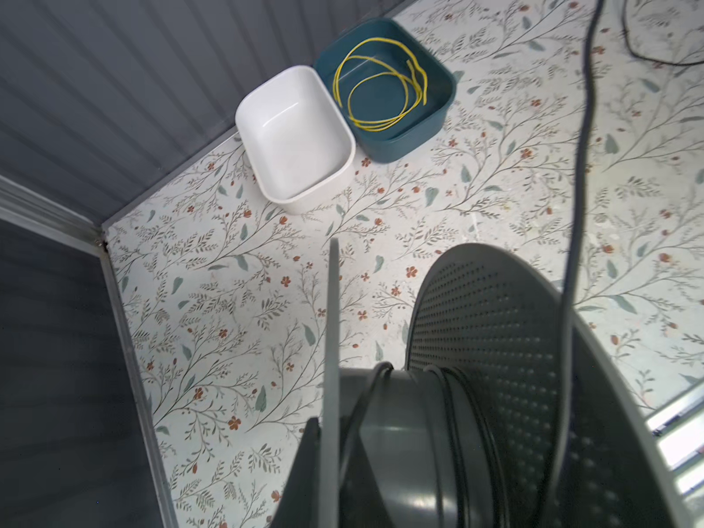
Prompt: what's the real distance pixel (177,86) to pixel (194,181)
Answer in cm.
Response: 15.8 centimeters

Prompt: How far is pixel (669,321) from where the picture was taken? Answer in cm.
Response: 37.5 centimeters

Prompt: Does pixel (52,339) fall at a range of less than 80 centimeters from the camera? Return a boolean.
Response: true

